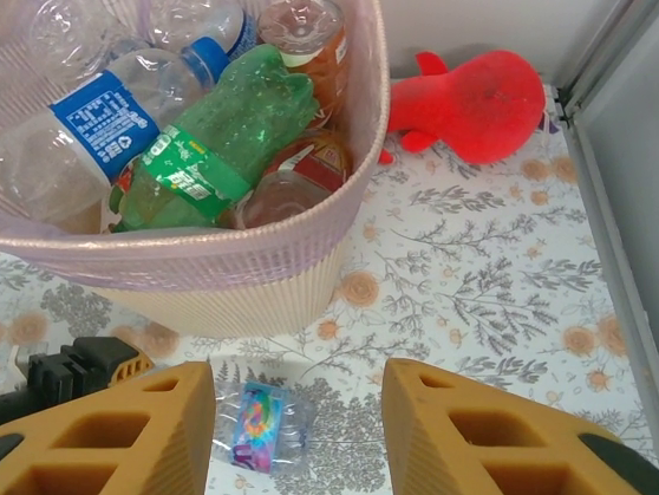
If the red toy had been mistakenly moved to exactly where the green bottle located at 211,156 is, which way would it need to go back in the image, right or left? Right
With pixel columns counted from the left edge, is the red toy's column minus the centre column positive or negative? Positive
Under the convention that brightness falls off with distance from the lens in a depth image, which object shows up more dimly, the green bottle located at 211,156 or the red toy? The red toy
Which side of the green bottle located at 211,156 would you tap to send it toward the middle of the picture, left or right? Left
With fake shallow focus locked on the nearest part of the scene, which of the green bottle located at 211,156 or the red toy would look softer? The red toy
